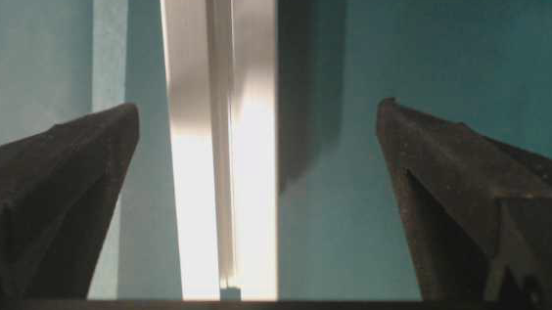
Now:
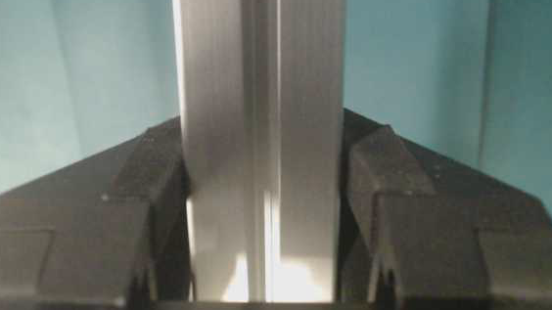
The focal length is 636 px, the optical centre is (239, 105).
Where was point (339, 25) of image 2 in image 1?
moved
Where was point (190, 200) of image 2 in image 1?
moved
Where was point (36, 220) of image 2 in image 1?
out of view
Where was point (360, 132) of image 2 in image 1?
on the gripper
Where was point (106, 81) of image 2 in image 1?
out of view
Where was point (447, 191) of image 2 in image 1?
on the gripper
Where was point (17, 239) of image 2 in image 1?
out of view
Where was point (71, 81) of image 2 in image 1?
out of view
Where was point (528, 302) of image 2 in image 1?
out of view
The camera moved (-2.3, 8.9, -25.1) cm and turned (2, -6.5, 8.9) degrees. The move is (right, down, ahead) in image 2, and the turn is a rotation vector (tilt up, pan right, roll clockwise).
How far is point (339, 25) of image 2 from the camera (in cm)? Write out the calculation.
Match in image 1: it moved, so can't triangulate
Depth ~ 10.7 cm
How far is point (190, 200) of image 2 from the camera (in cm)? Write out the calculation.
Match in image 1: it moved, so can't triangulate
Depth ~ 11.8 cm
